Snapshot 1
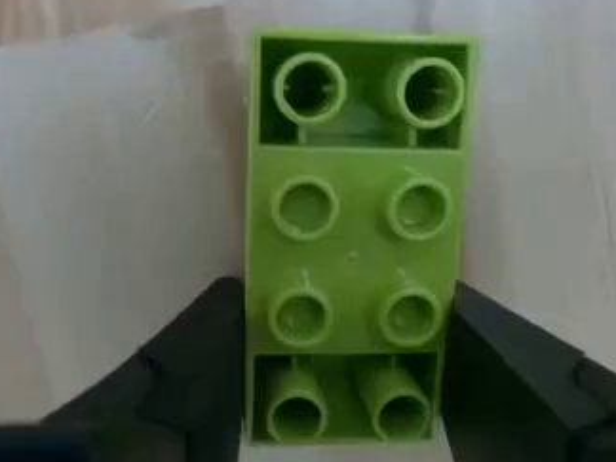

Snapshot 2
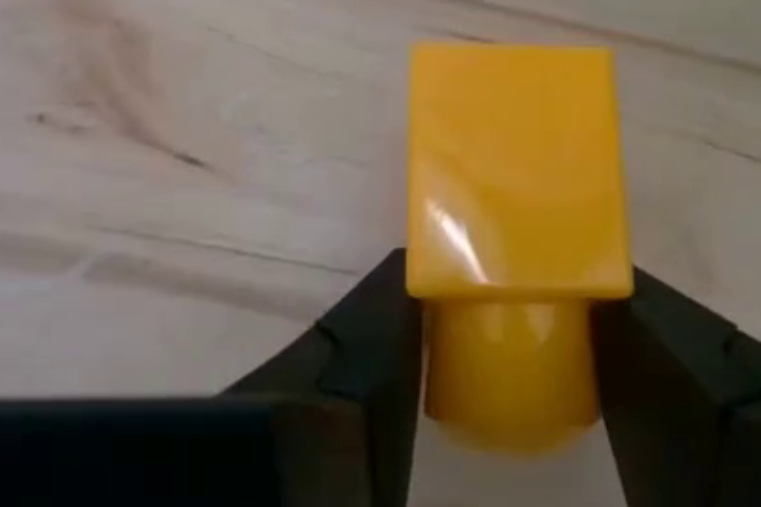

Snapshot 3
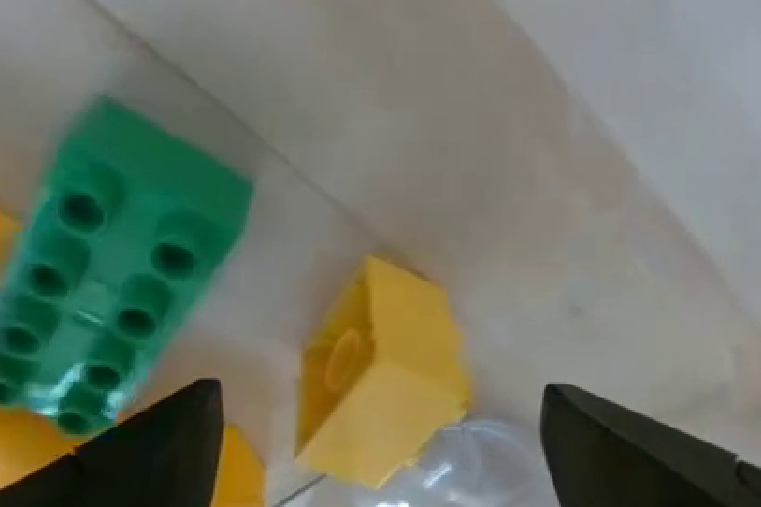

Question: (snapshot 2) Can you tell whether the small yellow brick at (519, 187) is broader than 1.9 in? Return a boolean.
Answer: False

